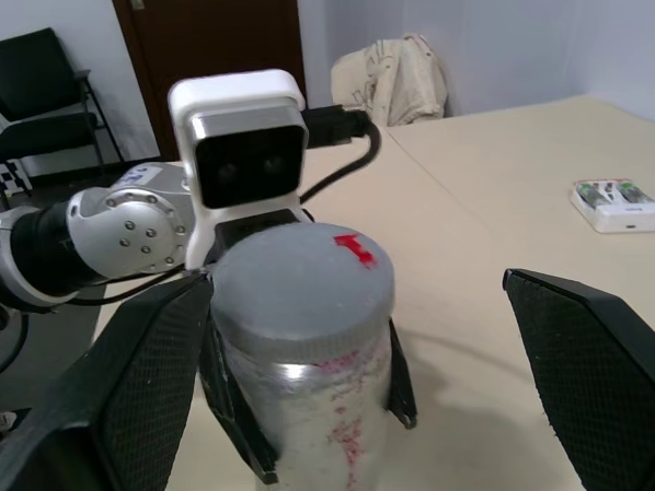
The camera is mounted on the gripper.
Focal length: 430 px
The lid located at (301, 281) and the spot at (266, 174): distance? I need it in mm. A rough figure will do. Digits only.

70

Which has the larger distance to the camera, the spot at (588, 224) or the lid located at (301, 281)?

spot at (588, 224)

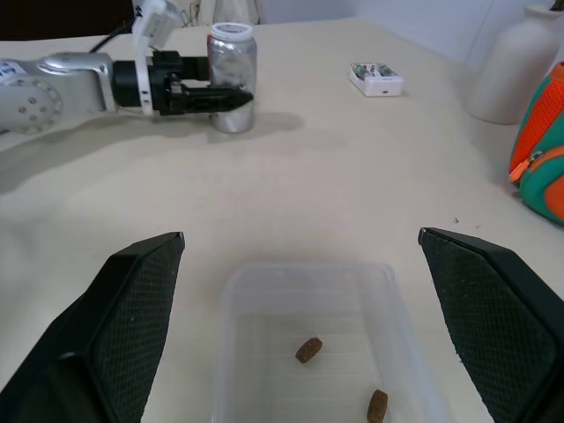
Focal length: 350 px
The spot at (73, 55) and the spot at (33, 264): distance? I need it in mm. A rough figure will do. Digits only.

213

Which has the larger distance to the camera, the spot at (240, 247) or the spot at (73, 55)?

spot at (73, 55)

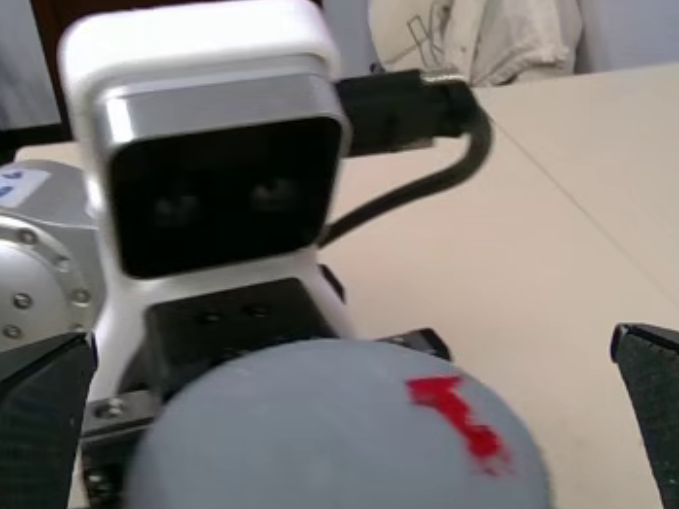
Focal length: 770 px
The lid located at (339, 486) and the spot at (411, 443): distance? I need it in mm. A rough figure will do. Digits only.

10

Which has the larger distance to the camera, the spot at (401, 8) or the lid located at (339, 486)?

spot at (401, 8)

